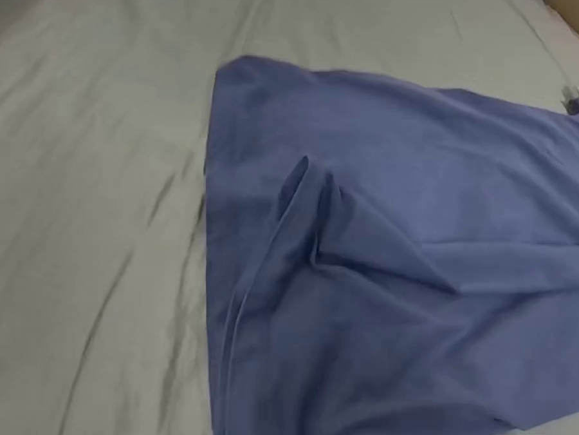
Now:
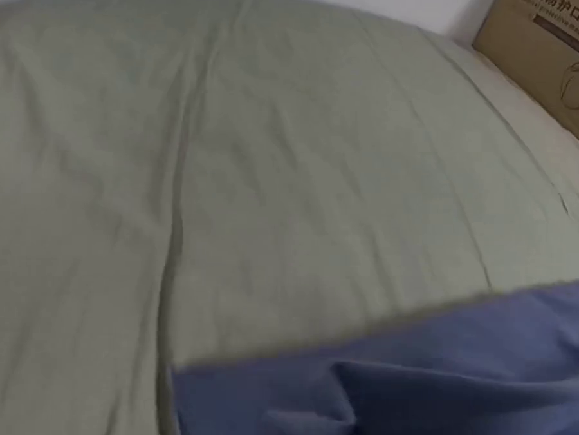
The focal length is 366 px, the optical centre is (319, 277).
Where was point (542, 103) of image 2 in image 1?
out of view
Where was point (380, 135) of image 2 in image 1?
[421, 44]
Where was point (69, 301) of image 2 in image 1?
[152, 117]
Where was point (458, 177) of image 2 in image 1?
[488, 84]
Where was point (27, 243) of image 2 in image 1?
[124, 86]
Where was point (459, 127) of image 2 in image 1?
[502, 53]
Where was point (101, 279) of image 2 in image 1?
[178, 106]
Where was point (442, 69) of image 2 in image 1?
[502, 10]
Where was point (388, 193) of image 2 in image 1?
[417, 81]
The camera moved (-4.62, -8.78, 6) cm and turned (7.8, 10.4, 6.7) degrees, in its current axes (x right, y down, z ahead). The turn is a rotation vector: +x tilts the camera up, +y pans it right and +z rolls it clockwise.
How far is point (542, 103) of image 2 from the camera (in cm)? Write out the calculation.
In image 1: out of view, so can't triangulate
Depth by eye ≈ 83.2 cm
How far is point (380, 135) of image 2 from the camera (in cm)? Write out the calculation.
In image 1: (421, 44)
Lens distortion: too large to triangulate
Depth by eye ≈ 37.8 cm
